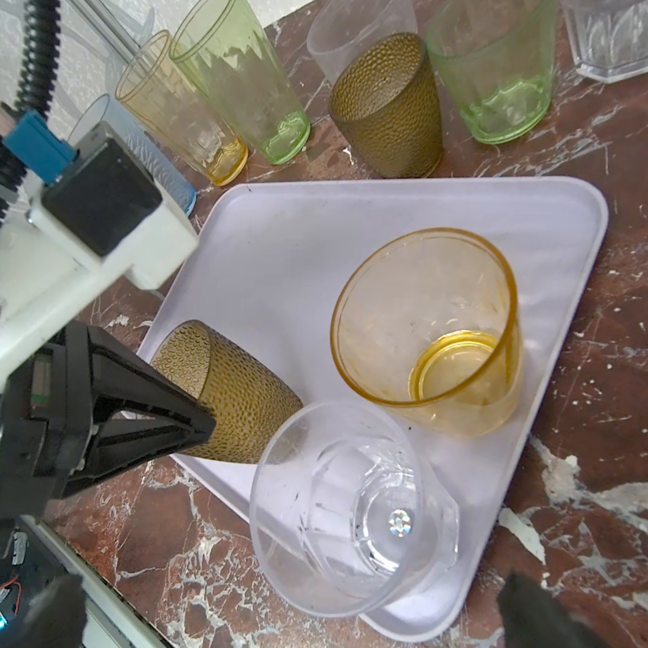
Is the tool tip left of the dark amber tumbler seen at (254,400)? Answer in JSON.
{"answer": false}

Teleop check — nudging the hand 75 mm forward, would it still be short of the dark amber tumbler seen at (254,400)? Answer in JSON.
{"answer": true}

